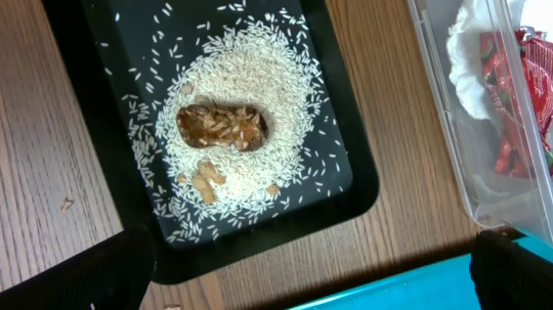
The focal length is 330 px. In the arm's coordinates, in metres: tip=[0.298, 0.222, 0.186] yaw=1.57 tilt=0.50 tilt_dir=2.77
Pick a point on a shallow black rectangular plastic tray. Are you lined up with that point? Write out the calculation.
Shallow black rectangular plastic tray: at (184, 262)
Spot straight below the gripper: (268, 167)
Error right in the picture ≈ -0.066 m
Error up in the picture ≈ -0.076 m
Picture right, in the arm's axes = (cos(yaw), sin(yaw)) = (cos(1.57), sin(1.57)) = (0.001, 1.000)
Picture up, in the arm's axes = (-sin(yaw), cos(yaw)) = (-1.000, 0.001)
Move = error right * picture right + error up * picture up = -0.066 * (0.001, 1.000) + (-0.076) * (-1.000, 0.001) = (0.076, -0.066) m
Target = tip + move = (0.298, 0.222) + (0.076, -0.066) = (0.374, 0.156) m
Length of the move = sqrt(0.076^2 + (-0.066)^2) = 0.101 m
Lined up (within 0.02 m)? 0.101 >= 0.02, so no
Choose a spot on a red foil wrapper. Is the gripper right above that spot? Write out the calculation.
Red foil wrapper: at (540, 53)
Spot straight below the gripper: (268, 167)
Error right in the picture ≈ 0.207 m
Error up in the picture ≈ 0.095 m
Picture right, in the arm's axes = (cos(yaw), sin(yaw)) = (cos(1.57), sin(1.57)) = (0.001, 1.000)
Picture up, in the arm's axes = (-sin(yaw), cos(yaw)) = (-1.000, 0.001)
Move = error right * picture right + error up * picture up = 0.207 * (0.001, 1.000) + 0.095 * (-1.000, 0.001) = (-0.095, 0.207) m
Target = tip + move = (0.298, 0.222) + (-0.095, 0.207) = (0.203, 0.429) m
Length of the move = sqrt((-0.095)^2 + 0.207^2) = 0.228 m
Lined up (within 0.02 m)? 0.228 >= 0.02, so no
